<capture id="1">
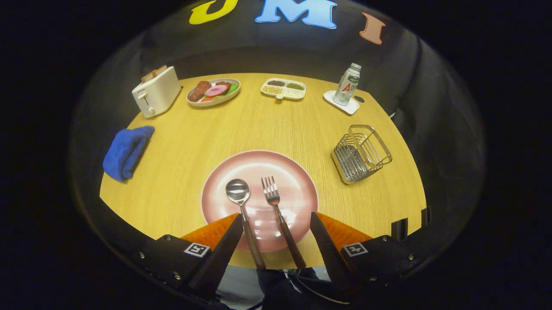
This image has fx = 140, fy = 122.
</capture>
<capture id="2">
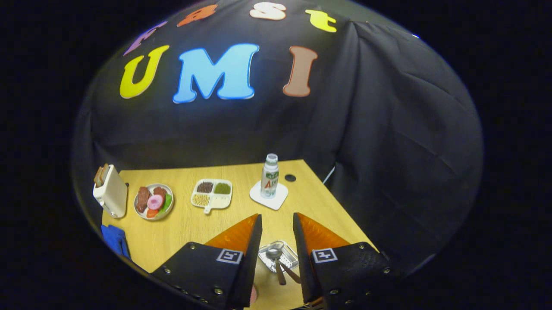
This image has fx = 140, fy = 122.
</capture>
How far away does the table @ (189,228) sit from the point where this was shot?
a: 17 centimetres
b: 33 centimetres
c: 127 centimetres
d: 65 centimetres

b: 33 centimetres

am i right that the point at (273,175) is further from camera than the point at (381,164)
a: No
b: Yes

a: No

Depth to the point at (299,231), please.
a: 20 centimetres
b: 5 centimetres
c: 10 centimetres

c: 10 centimetres

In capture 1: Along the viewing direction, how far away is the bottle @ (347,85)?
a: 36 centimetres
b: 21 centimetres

a: 36 centimetres

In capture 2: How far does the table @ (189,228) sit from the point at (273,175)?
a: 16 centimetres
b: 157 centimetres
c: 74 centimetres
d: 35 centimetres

d: 35 centimetres

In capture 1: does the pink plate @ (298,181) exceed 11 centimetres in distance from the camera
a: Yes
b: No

a: Yes

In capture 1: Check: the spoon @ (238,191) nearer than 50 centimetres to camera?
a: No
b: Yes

b: Yes

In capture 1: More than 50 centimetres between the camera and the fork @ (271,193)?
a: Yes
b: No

b: No

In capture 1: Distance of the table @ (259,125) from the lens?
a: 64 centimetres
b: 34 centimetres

b: 34 centimetres

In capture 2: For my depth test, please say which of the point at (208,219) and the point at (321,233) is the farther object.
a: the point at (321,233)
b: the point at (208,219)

b: the point at (208,219)

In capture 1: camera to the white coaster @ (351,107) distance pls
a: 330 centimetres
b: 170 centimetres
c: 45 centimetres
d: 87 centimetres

c: 45 centimetres

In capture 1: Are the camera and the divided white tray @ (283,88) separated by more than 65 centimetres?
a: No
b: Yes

a: No

